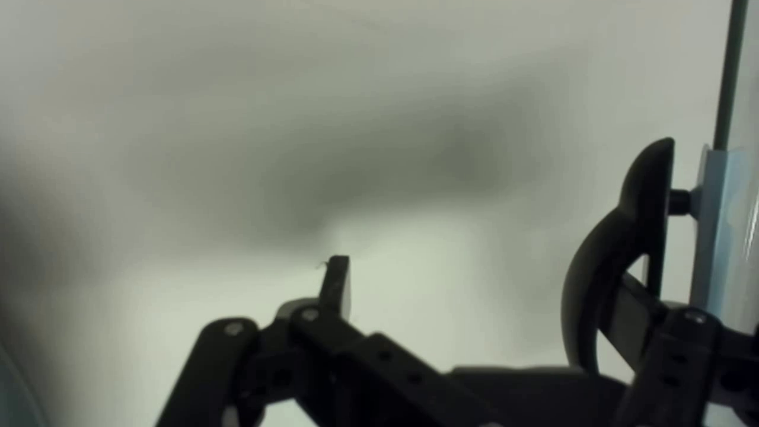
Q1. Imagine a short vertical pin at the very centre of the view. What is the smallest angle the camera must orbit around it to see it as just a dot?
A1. 21°

